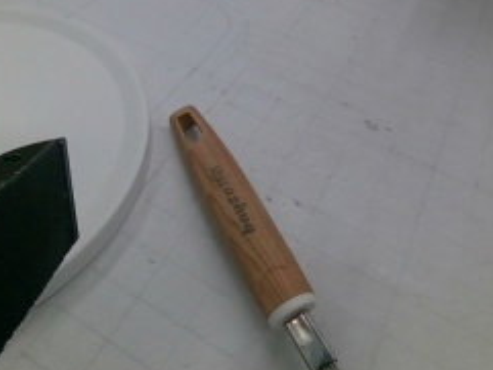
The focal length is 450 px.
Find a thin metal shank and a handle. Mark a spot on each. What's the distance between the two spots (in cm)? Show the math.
Thin metal shank: at (318, 354), depth ≈ 16.2 cm
Handle: at (269, 268), depth ≈ 17.3 cm
Difference across the image ≈ 3.4 cm
Depth difference = 17.3 - 16.2 = 1.1 cm
Distance = √(difference across the image² + depth difference²) = √(3.4² + 1.1²) = 3.6 cm
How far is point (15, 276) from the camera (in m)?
0.07
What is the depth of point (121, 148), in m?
0.22
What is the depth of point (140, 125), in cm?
22.9
